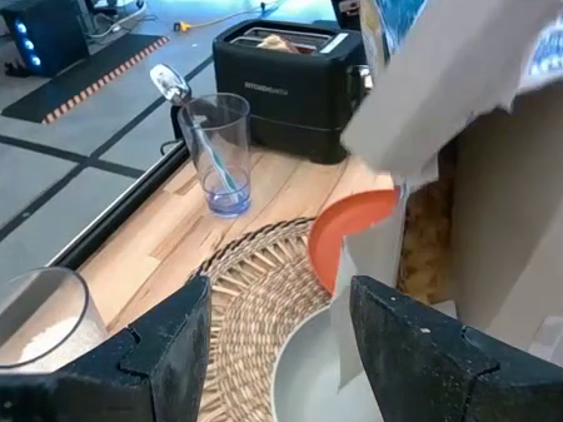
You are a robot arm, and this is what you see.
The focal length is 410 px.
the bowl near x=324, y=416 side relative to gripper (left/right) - right
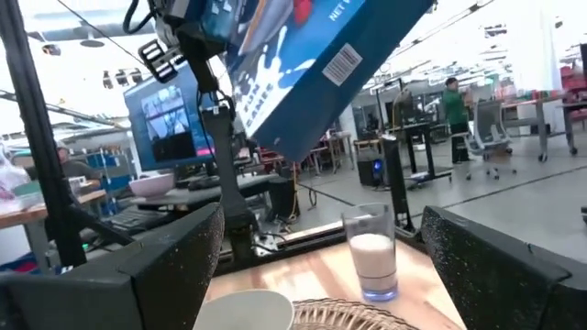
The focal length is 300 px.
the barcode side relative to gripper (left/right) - right
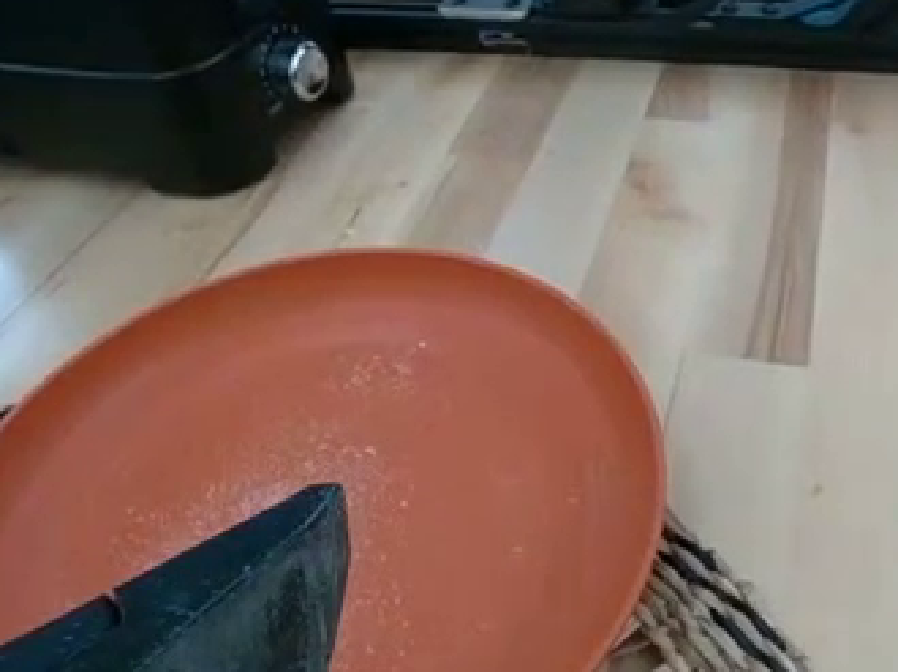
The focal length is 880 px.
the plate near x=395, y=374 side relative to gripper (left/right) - left
